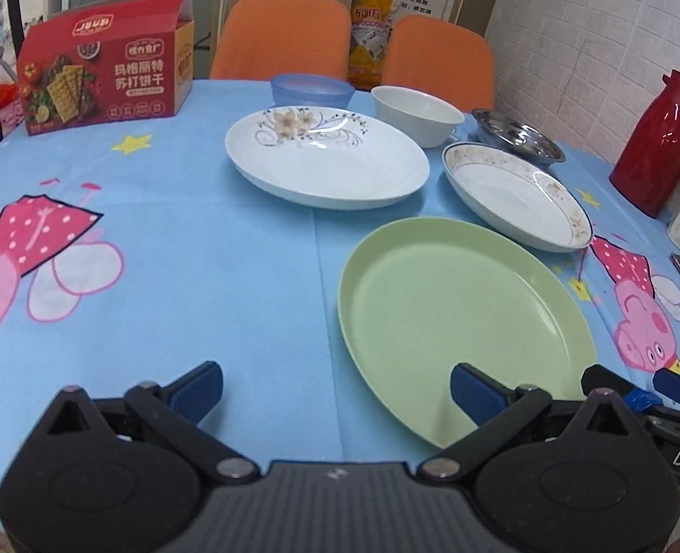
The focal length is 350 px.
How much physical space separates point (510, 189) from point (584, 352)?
231 mm

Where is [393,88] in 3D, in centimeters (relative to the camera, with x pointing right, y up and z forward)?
(7.1, 25.1, 41.8)

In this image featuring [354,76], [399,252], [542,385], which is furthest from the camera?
[354,76]

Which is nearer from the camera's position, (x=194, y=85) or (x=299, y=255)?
(x=299, y=255)

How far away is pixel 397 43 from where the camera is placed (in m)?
0.843

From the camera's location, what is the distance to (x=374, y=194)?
0.304 m

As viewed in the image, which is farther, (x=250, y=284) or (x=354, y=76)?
(x=354, y=76)

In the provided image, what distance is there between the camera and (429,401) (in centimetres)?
17.8

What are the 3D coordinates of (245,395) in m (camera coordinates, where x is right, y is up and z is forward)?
(-0.047, -0.059, 0.163)

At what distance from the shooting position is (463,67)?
899 mm

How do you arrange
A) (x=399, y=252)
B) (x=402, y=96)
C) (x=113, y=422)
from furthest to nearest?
(x=402, y=96) > (x=399, y=252) > (x=113, y=422)

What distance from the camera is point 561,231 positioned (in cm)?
32.2

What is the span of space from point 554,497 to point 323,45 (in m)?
1.004

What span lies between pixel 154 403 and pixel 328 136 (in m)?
0.339

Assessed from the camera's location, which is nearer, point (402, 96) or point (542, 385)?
point (542, 385)

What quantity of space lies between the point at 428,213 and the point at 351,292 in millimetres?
133

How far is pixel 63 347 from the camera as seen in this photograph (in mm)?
153

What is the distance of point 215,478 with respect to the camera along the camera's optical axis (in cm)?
5.5

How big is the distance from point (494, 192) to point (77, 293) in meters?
0.397

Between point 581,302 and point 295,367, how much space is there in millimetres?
254

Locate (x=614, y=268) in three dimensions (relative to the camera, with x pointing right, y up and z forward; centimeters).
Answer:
(31.7, 1.0, 31.3)

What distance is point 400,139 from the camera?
34.0cm

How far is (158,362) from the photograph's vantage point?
0.164 metres
